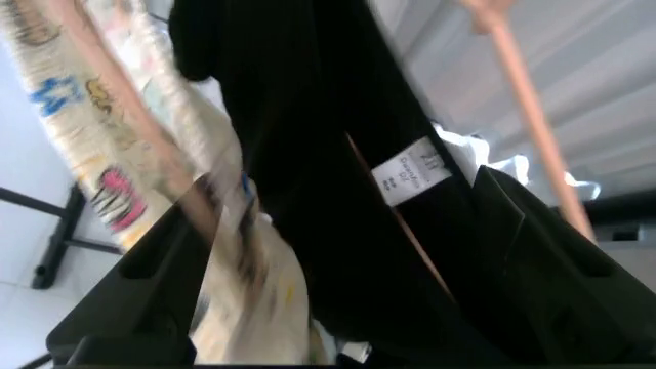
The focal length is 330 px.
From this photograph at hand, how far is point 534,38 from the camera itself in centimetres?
77.2

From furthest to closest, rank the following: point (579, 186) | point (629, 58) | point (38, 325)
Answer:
point (579, 186) > point (38, 325) > point (629, 58)

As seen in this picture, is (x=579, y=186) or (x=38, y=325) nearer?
(x=38, y=325)

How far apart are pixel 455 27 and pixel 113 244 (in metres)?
1.106

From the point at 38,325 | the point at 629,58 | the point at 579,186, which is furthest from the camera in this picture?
the point at 579,186

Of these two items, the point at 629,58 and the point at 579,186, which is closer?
the point at 629,58

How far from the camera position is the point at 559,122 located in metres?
1.003

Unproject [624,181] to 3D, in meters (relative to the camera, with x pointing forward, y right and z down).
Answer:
(1.312, 1.197, -0.019)

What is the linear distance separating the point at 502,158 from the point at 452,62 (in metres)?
0.527

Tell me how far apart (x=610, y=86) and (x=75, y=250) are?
4.940ft

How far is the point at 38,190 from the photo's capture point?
0.952 m

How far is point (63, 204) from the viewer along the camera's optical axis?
958mm

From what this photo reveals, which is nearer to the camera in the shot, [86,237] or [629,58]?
[629,58]

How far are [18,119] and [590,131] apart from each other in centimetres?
173.9

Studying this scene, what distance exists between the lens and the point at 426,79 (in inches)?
40.37

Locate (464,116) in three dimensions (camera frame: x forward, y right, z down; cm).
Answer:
(115.9, 48.7, -24.6)

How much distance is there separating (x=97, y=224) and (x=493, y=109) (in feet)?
4.191

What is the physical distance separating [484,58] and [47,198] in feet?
4.263

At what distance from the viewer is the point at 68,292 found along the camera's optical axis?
90.7cm

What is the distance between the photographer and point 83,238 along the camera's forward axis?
94.7 centimetres

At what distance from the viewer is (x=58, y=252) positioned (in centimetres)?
90.6

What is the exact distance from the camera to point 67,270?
0.920 meters

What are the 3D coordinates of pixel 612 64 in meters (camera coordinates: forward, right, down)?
(0.776, 0.679, -0.291)
